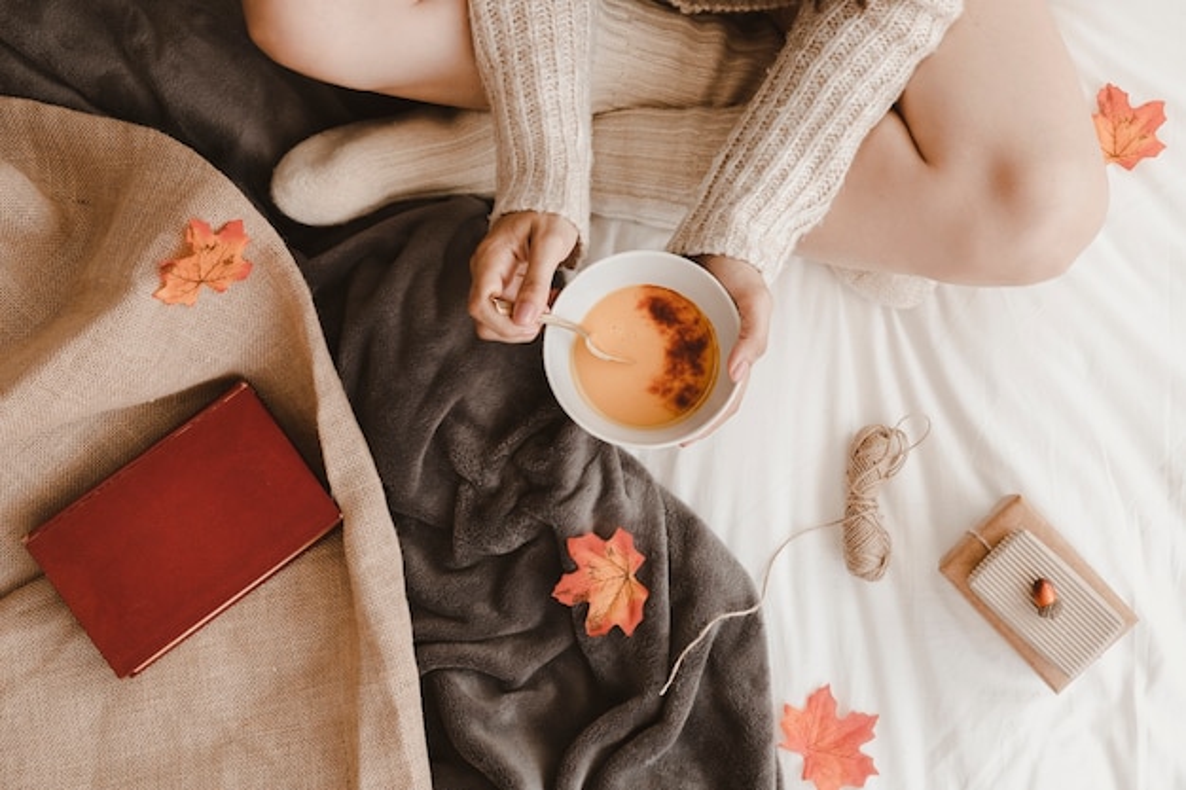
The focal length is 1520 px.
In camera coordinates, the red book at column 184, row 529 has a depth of 111.2 centimeters.
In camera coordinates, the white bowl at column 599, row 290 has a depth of 103.7 centimeters.
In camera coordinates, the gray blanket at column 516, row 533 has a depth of 114.4 centimeters.
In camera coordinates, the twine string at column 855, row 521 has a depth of 115.9 centimeters.
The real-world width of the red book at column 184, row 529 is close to 12.7 centimeters.
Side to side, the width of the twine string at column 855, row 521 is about 5.1 centimeters.
